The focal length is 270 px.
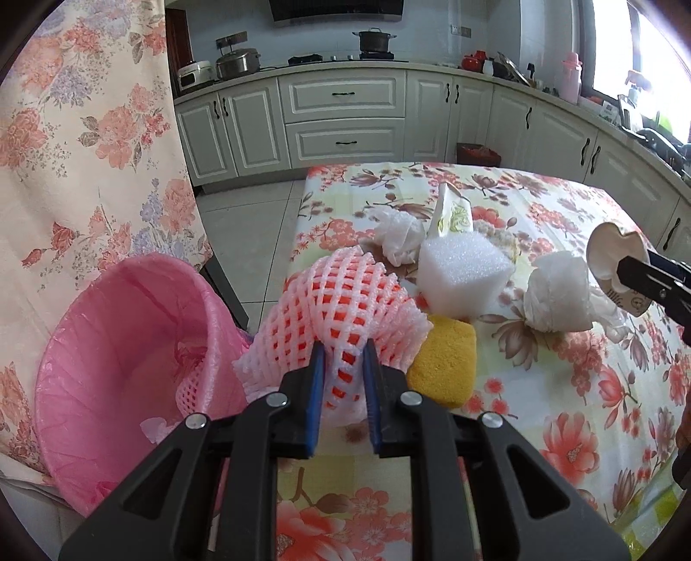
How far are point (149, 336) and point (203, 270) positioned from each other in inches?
15.47

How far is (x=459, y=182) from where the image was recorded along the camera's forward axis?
1.315 feet

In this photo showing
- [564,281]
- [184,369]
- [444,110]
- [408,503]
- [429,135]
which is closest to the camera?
[408,503]

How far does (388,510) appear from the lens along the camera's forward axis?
13.3 centimetres

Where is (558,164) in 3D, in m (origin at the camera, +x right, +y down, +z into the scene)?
(0.979, -0.549, 0.826)

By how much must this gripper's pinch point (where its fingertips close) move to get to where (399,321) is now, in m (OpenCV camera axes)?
(0.028, -0.016, 0.001)

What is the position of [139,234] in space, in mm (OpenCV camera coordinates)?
(-355, -87, 358)

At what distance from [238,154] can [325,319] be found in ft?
5.811

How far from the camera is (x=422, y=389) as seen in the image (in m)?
0.163

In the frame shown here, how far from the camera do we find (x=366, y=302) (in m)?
0.129

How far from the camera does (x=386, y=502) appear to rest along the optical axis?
13.7 centimetres

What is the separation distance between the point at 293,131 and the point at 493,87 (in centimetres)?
132.3

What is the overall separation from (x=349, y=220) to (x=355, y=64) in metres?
1.369

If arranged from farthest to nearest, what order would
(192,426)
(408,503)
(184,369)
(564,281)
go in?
1. (184,369)
2. (564,281)
3. (408,503)
4. (192,426)

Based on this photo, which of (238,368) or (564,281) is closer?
(238,368)

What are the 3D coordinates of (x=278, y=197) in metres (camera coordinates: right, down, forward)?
(-0.410, -0.545, 1.576)

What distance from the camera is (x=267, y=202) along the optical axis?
5.061ft

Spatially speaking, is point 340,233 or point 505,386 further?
point 340,233

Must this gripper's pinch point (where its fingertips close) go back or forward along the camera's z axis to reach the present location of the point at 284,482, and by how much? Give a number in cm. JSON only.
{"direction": "forward", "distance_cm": 1.9}

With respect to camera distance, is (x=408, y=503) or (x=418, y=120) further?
(x=418, y=120)

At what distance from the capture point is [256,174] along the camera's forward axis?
1.643 metres

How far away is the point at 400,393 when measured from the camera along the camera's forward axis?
83 millimetres

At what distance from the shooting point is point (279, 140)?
1457mm

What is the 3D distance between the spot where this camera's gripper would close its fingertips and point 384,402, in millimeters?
54

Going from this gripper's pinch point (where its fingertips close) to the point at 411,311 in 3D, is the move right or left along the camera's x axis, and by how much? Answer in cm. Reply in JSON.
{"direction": "right", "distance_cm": 3.6}

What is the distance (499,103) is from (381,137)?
81.3 centimetres

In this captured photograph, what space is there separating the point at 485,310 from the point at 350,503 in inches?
7.93
